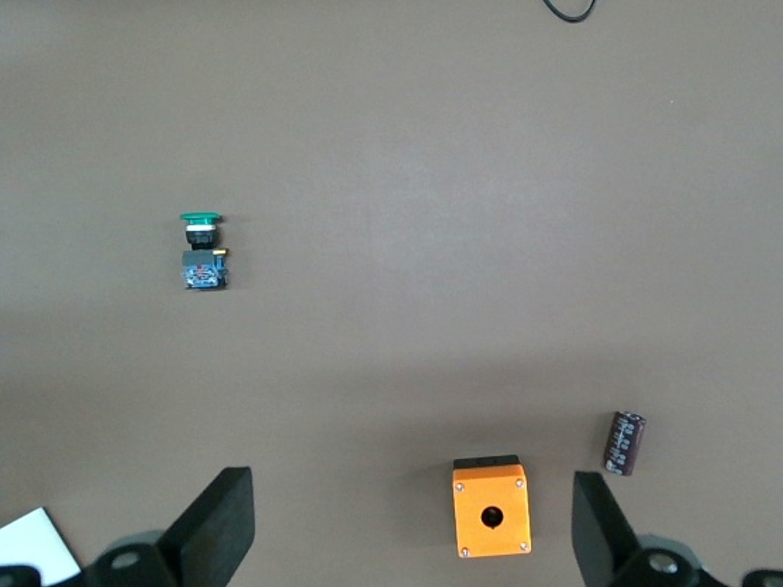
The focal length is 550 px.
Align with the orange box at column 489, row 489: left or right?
With the gripper as reference, the orange box sits to the right.
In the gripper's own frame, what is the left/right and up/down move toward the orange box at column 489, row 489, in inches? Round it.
The sideways and vertical offset from the gripper's axis to the orange box at column 489, row 489 is 2 inches right and 7 inches down.
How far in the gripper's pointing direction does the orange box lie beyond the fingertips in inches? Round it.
Ignoring sideways offset, the orange box is ahead of the fingertips along the gripper's pointing direction by 14 inches.
